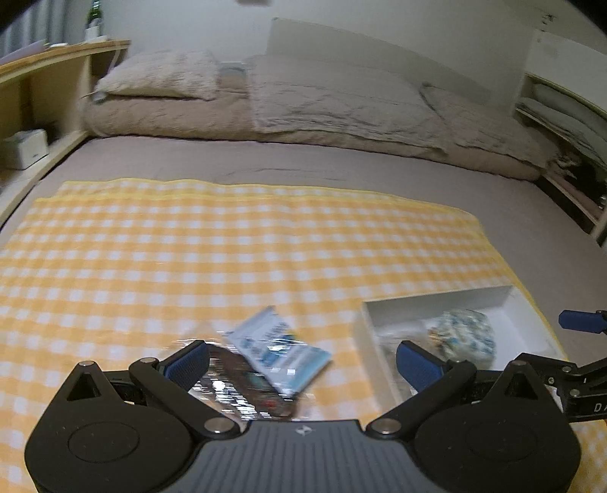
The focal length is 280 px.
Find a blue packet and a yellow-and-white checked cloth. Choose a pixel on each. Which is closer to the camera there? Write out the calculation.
Blue packet: at (287, 361), depth ≈ 28.8 cm
Yellow-and-white checked cloth: at (110, 271), depth ≈ 32.8 cm
Comparison: 28.8 < 32.8
Closer: blue packet
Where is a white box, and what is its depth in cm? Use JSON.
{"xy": [521, 331], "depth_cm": 37.7}
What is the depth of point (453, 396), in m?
0.070
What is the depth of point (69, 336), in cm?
24.1
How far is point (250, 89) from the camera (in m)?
0.741
